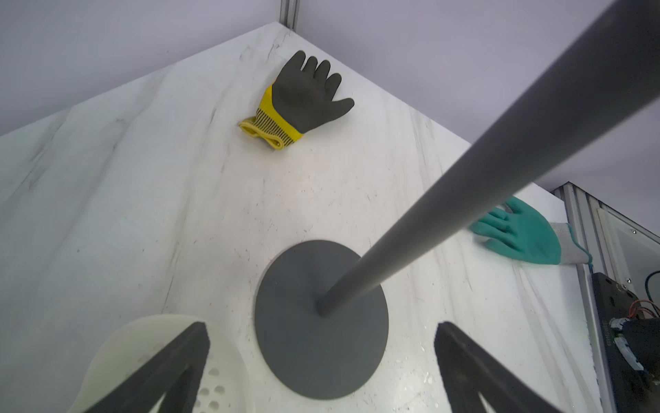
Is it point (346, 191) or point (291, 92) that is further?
point (291, 92)

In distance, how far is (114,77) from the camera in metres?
0.314

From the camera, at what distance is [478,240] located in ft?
1.147

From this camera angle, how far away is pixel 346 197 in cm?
32.4

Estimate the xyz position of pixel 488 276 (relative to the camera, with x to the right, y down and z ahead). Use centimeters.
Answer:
(22.7, 9.4, 32.1)

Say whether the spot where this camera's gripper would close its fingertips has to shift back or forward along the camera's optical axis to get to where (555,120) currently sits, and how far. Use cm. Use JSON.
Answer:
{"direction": "back", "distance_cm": 4.2}

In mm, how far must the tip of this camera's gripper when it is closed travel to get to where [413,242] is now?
53

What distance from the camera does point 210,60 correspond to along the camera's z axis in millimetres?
390

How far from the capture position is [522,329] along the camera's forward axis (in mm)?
293

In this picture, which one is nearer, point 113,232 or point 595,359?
point 113,232

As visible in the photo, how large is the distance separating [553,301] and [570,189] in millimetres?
301

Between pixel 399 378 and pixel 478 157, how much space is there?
0.238m

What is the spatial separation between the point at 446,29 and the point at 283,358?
0.569 metres

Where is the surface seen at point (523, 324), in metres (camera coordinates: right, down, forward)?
(0.255, 0.145, 0.297)

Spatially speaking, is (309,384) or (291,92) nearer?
(309,384)

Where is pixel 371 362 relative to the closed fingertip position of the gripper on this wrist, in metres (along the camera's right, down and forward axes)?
(0.046, 0.096, 0.132)

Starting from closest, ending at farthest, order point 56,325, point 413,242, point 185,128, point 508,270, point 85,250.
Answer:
1. point 413,242
2. point 56,325
3. point 85,250
4. point 185,128
5. point 508,270

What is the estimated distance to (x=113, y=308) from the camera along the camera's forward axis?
0.645 feet

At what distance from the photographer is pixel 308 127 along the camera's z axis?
1.164 ft

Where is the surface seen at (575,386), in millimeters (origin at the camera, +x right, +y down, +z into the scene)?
(296, 202, 273)

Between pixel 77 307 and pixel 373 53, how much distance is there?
2.028 ft

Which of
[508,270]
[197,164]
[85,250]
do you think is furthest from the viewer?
[508,270]

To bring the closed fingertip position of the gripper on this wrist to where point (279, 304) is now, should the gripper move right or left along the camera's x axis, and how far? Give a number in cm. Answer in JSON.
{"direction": "left", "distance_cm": 4.5}

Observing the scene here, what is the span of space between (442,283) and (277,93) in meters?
0.341

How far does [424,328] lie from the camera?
26.1cm

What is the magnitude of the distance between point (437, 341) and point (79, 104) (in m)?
0.428

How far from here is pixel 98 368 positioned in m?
0.152
